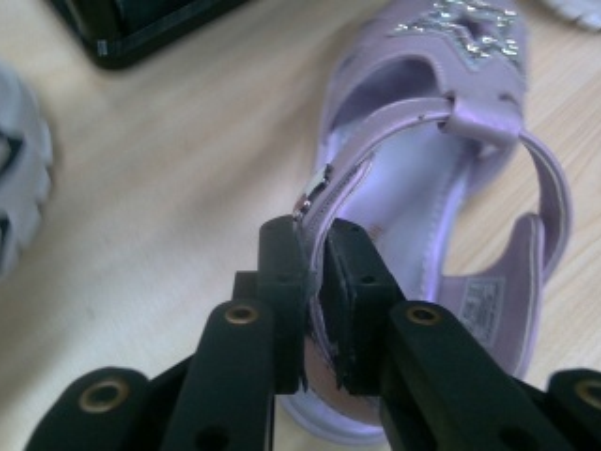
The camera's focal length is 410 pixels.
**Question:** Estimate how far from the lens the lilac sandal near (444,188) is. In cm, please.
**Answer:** Approximately 16.0 cm

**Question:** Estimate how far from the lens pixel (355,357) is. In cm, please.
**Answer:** Approximately 7.8 cm

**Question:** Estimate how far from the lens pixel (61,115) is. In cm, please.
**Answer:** Approximately 16.2 cm

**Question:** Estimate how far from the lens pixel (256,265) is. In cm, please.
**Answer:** Approximately 15.4 cm

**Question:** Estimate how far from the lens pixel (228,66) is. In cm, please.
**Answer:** Approximately 17.9 cm

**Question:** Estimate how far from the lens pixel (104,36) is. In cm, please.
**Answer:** Approximately 15.6 cm

